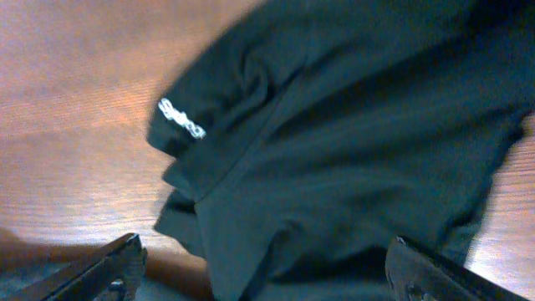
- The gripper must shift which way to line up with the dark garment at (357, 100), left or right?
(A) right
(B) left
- (A)
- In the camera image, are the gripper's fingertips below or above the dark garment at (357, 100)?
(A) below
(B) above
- (A)
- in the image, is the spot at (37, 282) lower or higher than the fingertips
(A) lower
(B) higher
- (A)
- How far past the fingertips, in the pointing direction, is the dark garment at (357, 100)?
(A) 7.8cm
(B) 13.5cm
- (B)
